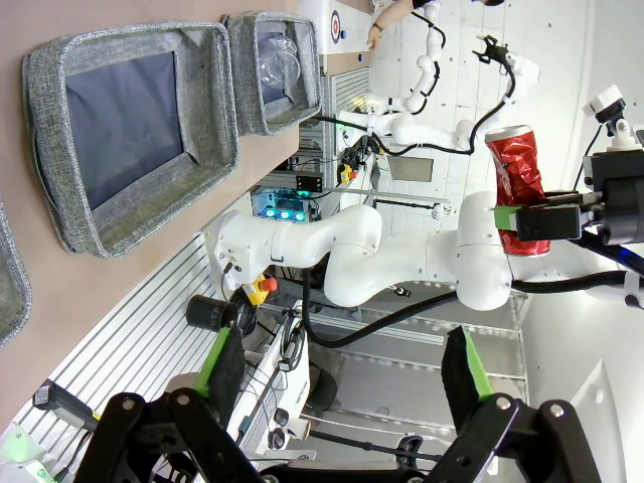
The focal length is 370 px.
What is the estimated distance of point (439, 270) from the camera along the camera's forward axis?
0.70m

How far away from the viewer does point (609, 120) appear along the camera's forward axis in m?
0.25

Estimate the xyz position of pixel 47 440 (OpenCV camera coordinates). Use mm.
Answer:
(-456, 318, 407)

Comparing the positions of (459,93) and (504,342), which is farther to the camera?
(504,342)

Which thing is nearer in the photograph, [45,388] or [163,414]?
[163,414]

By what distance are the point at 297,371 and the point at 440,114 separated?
2657 millimetres

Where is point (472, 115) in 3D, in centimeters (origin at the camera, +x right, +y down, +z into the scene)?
(132.1, -118.3, 297.7)

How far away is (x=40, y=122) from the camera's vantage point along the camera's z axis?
240 millimetres

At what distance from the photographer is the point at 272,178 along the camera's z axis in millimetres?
2078

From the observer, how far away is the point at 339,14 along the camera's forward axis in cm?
160.5

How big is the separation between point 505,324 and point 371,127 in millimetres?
2977

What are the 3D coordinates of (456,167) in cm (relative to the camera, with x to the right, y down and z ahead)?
(120.7, -72.9, 319.1)

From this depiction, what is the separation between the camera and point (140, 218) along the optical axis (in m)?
0.41

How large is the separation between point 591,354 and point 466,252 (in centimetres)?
231.9

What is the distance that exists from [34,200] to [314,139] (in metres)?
1.65

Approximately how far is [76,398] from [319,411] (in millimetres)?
2868

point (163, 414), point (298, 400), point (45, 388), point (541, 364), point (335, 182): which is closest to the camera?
point (163, 414)

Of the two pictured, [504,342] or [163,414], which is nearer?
[163,414]

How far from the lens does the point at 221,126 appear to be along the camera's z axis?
1.654ft

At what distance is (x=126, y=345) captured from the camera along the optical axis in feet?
2.03

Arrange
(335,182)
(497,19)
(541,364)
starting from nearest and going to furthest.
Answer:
(335,182) < (497,19) < (541,364)

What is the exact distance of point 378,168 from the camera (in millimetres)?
2862

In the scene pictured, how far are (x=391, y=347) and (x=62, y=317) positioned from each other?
3.48 metres
